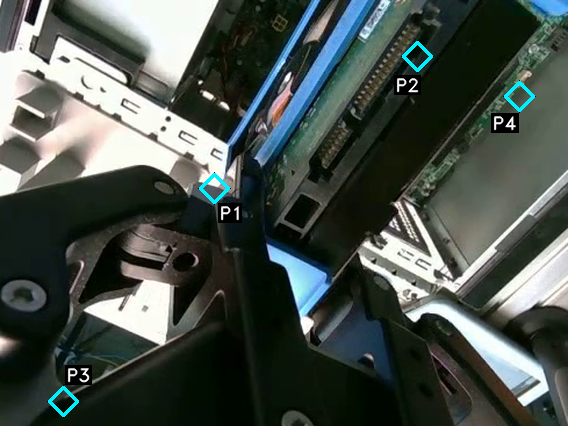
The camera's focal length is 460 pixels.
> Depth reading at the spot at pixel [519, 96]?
roughly 42.2 centimeters
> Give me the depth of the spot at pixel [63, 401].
roughly 6.0 centimeters
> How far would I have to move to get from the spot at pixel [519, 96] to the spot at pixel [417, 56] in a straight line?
roughly 36.1 centimeters
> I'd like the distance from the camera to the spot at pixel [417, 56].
roughly 11.3 centimeters
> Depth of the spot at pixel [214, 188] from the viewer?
roughly 13.0 centimeters
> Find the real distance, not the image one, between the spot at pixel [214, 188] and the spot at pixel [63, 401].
roughly 7.8 centimeters
